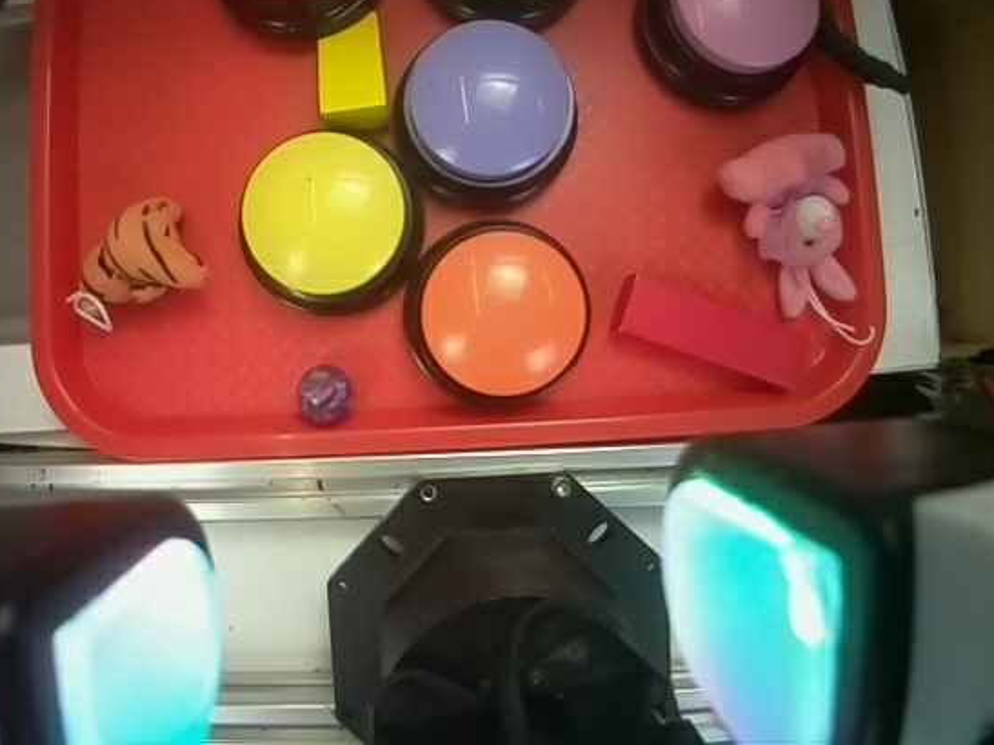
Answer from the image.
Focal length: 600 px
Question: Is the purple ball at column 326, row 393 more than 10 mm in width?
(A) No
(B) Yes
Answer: B

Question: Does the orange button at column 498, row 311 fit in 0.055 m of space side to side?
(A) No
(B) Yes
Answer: A

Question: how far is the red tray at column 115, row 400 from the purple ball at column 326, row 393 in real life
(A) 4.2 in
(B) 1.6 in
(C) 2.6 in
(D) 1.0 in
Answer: A

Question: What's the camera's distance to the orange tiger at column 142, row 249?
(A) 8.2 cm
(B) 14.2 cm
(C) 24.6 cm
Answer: C

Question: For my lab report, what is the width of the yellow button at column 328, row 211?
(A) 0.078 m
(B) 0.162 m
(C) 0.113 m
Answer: A

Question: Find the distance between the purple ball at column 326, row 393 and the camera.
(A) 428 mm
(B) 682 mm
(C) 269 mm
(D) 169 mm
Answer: C

